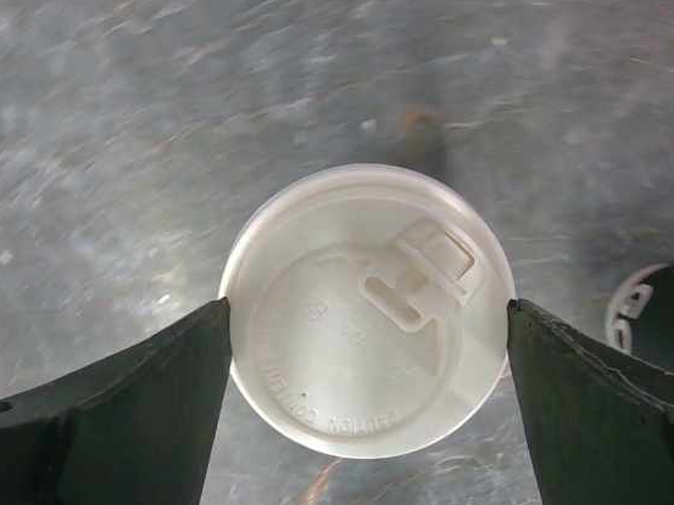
The picture puts pixel (173, 229) at a depth of 26.5 cm.
Between pixel (619, 497) and pixel (241, 482), the lens is nearest to pixel (619, 497).
From pixel (619, 497) to pixel (296, 202) it is 10.1 cm.
Pixel (173, 229) and pixel (276, 486) are 14.9 cm apart.
Seen from the camera, pixel (156, 295) lies at a depth of 27.2 cm.
